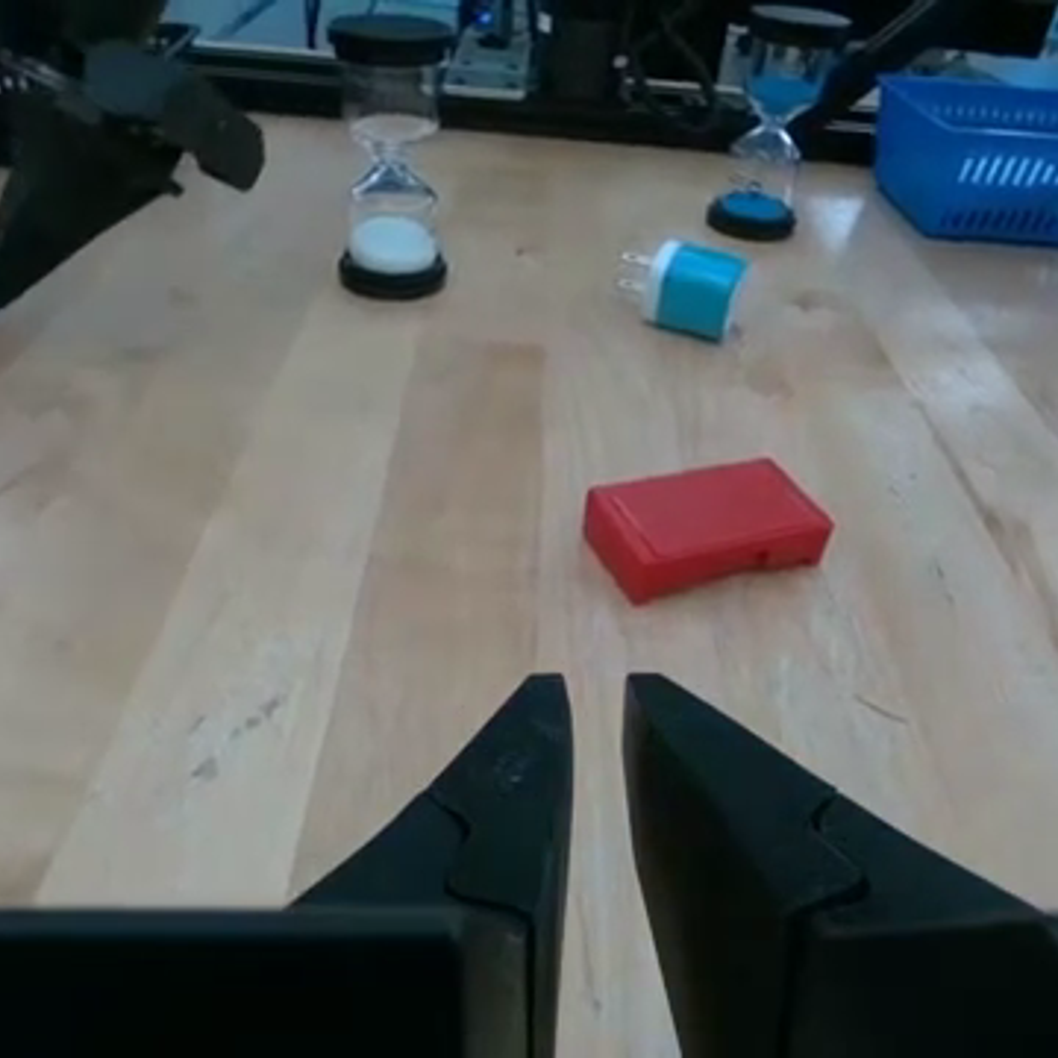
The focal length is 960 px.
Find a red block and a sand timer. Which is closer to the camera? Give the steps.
Red block: at (706, 524), depth ≈ 25.9 cm
Sand timer: at (392, 154), depth ≈ 37.6 cm
Depths: 25.9 < 37.6
Answer: red block
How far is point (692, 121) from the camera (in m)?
0.58
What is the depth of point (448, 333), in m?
0.37
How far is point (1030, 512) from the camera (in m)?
0.30
